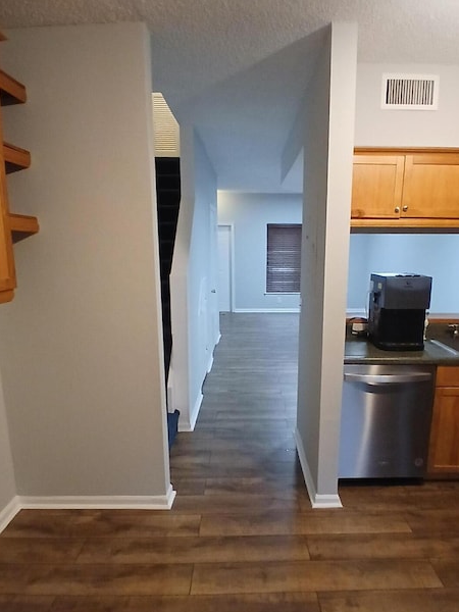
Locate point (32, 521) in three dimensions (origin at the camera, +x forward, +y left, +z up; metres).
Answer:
(2.26, 1.13, -1.25)

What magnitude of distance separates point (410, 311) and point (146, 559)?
6.92ft

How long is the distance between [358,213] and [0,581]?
2707 mm

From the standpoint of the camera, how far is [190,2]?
186 cm

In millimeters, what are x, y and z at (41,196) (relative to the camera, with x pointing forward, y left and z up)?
(2177, 968, 558)

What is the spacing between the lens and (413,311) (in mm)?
2488

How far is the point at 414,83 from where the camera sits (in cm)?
241

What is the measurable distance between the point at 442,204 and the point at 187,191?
80.1 inches

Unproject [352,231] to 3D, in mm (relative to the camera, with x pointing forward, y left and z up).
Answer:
(2587, -819, 488)

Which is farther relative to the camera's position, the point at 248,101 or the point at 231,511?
the point at 248,101

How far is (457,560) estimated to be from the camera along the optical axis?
181 centimetres

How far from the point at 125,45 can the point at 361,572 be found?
2.81 meters

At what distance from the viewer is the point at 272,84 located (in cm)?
266

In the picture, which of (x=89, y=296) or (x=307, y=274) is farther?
(x=307, y=274)

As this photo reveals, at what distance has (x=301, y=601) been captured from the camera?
1.63 metres

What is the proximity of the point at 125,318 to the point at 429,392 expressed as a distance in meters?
1.88

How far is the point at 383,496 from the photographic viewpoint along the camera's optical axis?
2347 mm

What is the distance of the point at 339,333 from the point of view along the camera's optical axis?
2159 millimetres

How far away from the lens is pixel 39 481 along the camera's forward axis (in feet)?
7.81

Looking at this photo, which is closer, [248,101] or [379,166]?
[379,166]

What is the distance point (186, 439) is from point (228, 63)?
2.66 meters
